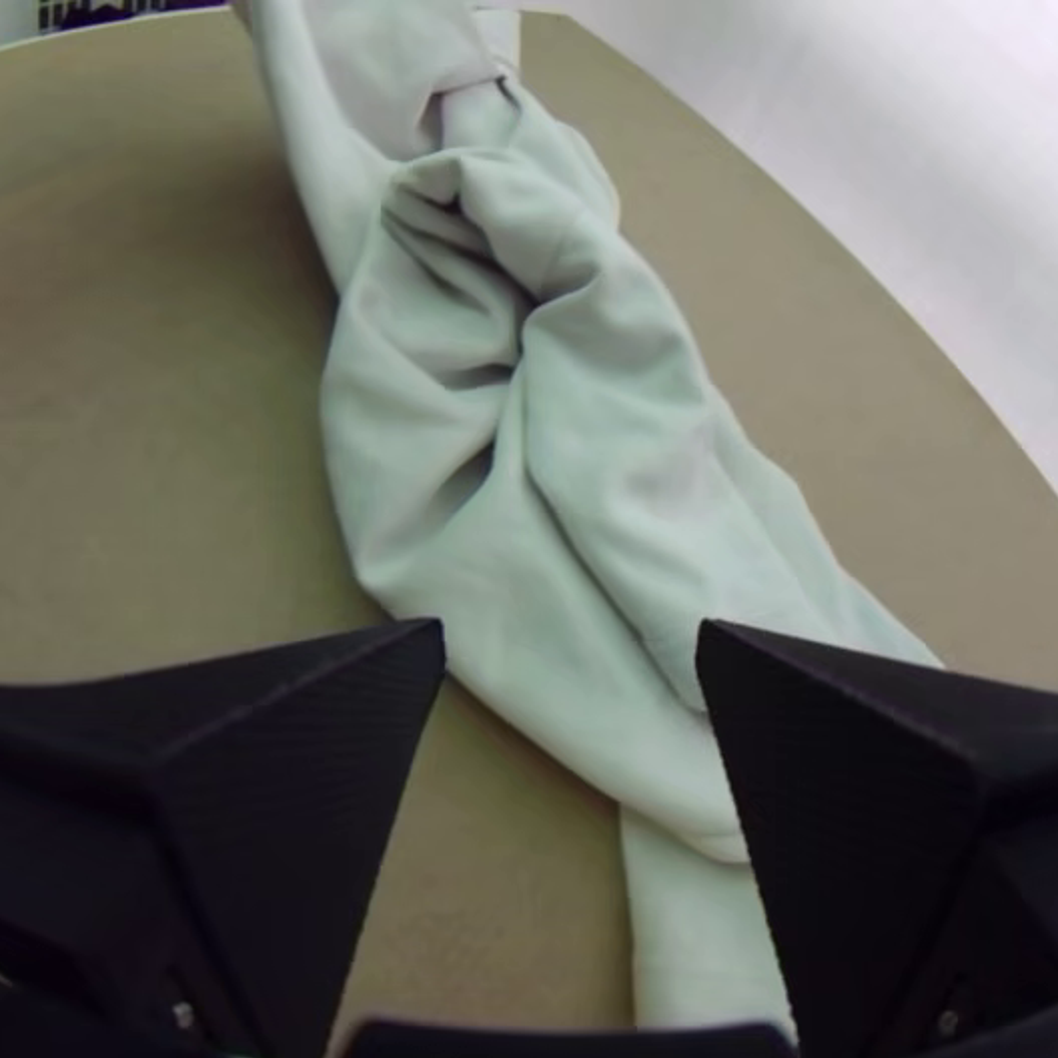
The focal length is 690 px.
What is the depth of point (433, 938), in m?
0.158
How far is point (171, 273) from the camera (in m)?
0.267
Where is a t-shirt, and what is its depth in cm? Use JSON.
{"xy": [576, 523], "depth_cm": 19.9}
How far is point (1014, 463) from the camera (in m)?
0.402
